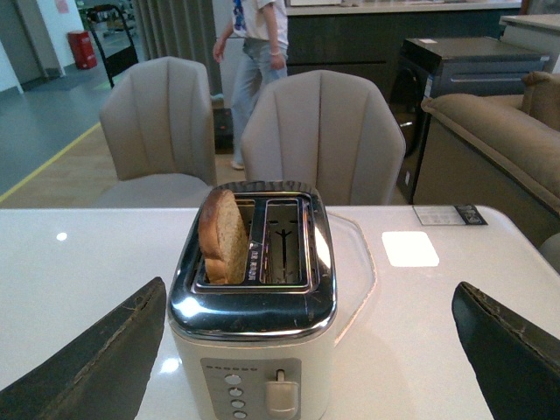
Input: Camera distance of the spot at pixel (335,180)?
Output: 1.181 meters
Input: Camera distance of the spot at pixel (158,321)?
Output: 0.094 meters
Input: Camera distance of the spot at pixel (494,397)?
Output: 0.084 meters
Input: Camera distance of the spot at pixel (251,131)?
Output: 1.041 meters
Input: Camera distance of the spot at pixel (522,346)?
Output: 0.074 meters
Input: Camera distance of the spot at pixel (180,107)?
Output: 1.380 meters
